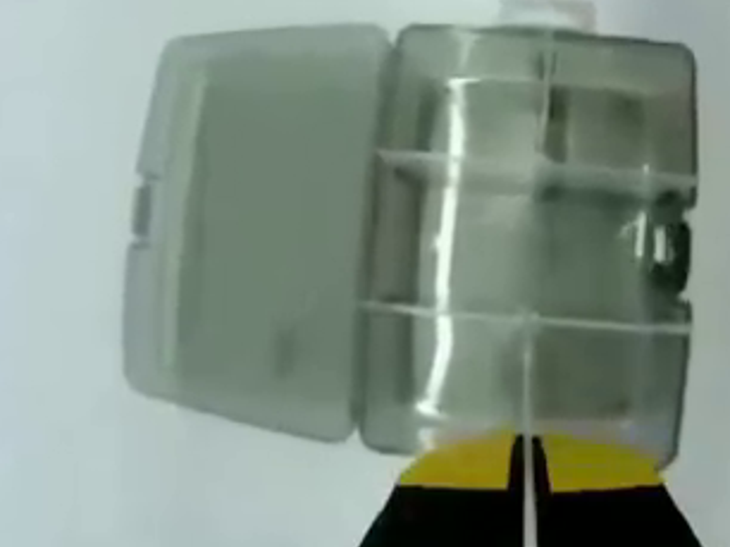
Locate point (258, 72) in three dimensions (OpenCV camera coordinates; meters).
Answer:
(-0.054, -0.090, 0.223)

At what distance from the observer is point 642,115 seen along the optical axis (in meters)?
0.19

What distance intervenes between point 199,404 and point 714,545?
0.25 metres

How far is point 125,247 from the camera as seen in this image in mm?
274

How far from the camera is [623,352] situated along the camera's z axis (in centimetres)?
19.7

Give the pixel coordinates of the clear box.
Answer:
(528, 249)

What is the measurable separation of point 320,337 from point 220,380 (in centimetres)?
5.3

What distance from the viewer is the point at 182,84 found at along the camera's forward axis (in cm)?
22.7

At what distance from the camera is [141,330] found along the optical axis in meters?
0.23

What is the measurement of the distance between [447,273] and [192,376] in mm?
127

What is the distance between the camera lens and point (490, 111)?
21.4cm

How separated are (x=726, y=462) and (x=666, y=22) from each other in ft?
0.72

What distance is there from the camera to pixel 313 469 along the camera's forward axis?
24.0cm

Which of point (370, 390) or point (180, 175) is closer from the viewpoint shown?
point (370, 390)

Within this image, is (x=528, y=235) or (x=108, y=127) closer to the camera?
(x=528, y=235)

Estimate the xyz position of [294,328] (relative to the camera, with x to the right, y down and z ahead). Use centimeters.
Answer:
(-3.0, 2.3, 21.4)

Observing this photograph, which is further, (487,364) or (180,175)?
(180,175)

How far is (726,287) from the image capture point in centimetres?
18.4
